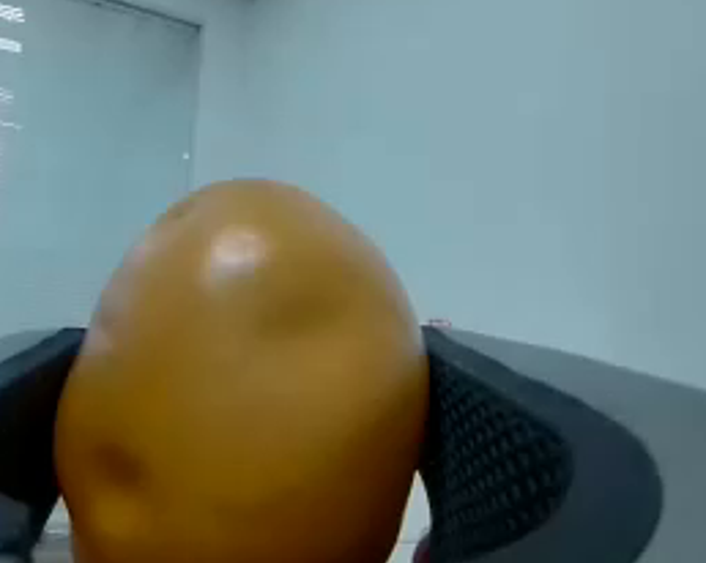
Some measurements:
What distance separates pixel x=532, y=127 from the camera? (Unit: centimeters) 93 cm
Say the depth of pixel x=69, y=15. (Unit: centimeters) 128 cm
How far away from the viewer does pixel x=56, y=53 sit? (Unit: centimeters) 127 cm
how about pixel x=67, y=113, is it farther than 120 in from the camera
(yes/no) no
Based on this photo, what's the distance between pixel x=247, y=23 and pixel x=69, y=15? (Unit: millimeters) 977 mm
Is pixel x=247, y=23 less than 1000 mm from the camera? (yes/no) no
